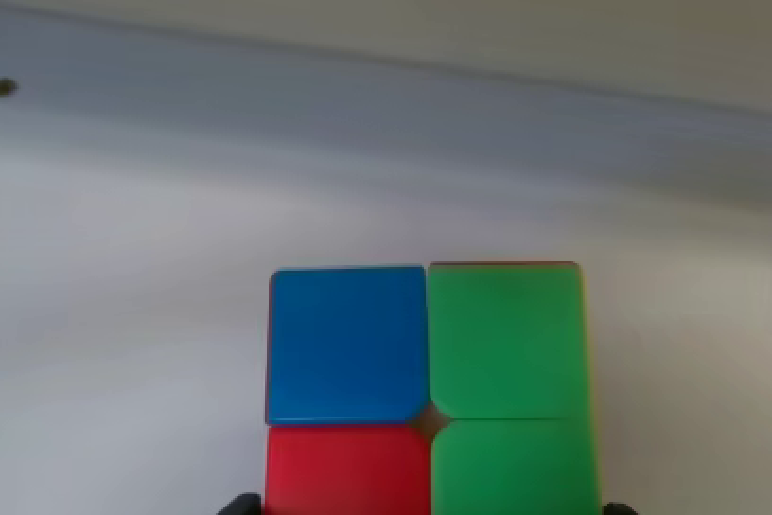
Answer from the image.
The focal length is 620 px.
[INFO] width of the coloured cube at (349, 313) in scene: 0.023 m
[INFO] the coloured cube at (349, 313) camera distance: 0.091 m
